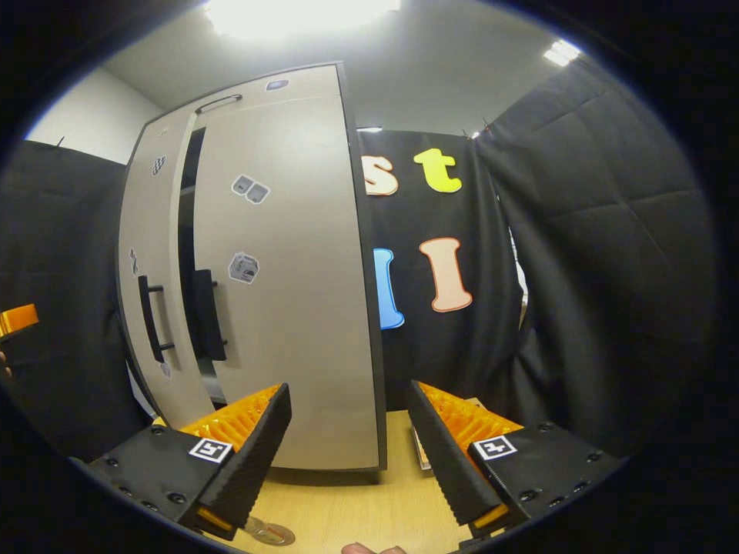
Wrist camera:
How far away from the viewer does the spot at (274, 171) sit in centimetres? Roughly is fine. 30
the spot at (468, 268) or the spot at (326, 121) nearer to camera spot at (326, 121)
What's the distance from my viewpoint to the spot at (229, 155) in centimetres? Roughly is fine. 28
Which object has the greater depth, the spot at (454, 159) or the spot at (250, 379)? spot at (454, 159)
